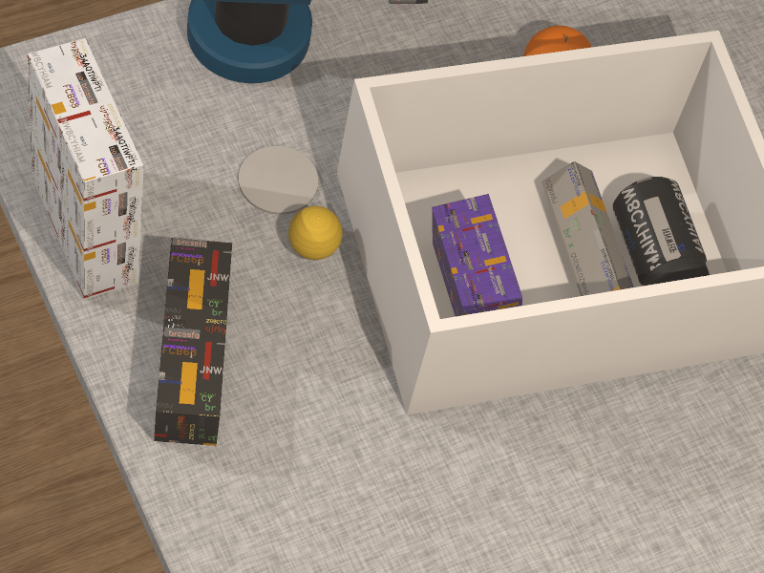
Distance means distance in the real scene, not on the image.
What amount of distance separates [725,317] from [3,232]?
1.49 metres

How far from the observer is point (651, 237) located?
2.15 metres

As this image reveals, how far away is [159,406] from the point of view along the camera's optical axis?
1.98 metres

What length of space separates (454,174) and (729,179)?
29.6 centimetres

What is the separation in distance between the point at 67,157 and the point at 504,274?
17.97 inches

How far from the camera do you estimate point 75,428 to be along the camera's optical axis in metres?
3.06

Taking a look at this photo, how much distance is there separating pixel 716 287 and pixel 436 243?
309 mm

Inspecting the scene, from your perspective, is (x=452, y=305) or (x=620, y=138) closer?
(x=452, y=305)

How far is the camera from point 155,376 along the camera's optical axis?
2069mm

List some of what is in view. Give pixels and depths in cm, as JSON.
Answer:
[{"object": "jar", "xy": [659, 231], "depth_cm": 214.5}]

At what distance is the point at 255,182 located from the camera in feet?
7.21

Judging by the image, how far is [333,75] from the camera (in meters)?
2.29

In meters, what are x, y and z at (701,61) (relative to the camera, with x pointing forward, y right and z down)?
(2.191, 0.341, -0.240)

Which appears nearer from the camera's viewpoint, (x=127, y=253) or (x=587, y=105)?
(x=127, y=253)

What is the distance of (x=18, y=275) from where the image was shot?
3.18 metres

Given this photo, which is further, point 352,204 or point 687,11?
point 687,11

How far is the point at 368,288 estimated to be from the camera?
2.15 m

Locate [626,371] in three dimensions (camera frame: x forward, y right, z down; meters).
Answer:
(2.126, 0.253, 0.089)
